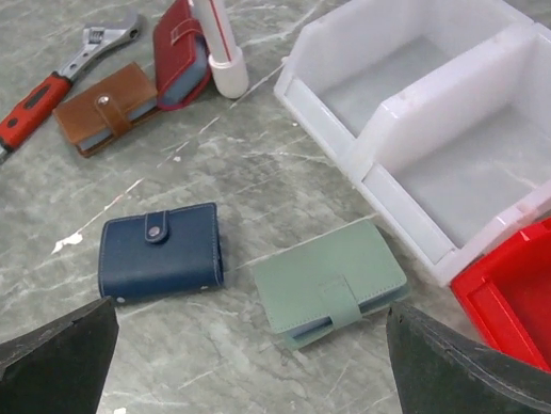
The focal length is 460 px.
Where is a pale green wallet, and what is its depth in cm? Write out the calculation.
Pixel: (331, 280)
Edges: (265, 312), (390, 252)
Size in the image = √((390 − 265)² + (312 − 252)²) = 139 px
Actual size ≈ 10.4 cm
Distance from the camera = focal length × actual size / size in the image = 460 × 10.4 / 139 = 34.4 cm
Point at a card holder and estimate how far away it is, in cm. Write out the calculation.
Pixel: (112, 107)
Edges: (65, 136), (153, 84)
Size in the image = √((153 − 65)² + (136 − 84)²) = 102 px
Actual size ≈ 10.4 cm
Distance from the camera = focal length × actual size / size in the image = 460 × 10.4 / 102 = 46.9 cm
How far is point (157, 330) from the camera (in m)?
0.391
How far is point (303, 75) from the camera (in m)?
0.430
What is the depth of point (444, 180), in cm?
40.0
